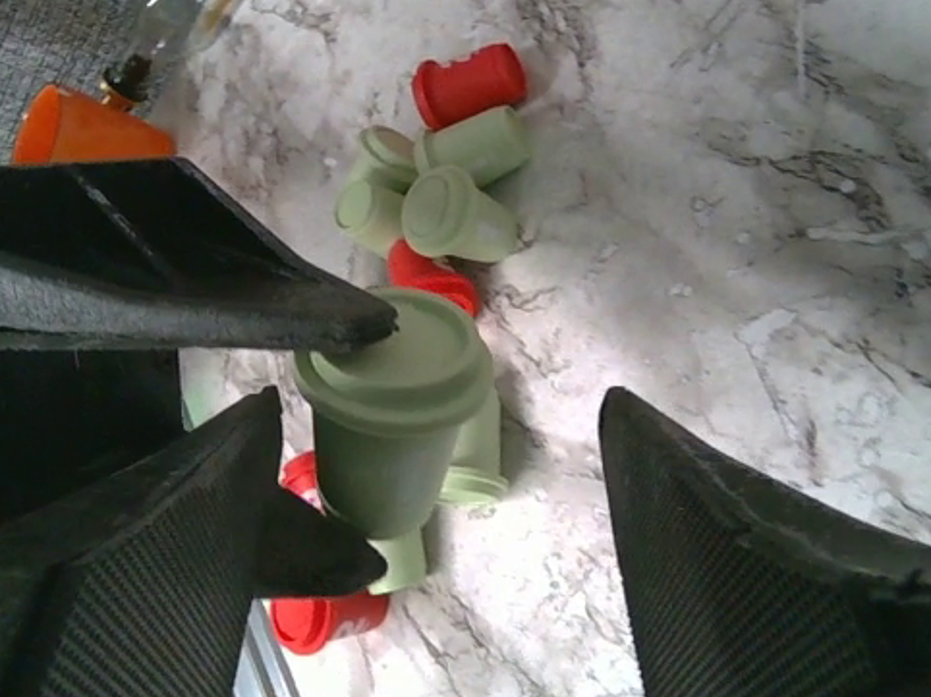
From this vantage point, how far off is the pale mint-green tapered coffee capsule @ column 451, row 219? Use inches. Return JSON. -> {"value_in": 11}
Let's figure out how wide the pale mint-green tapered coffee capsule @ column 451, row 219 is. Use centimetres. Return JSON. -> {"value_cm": 4}
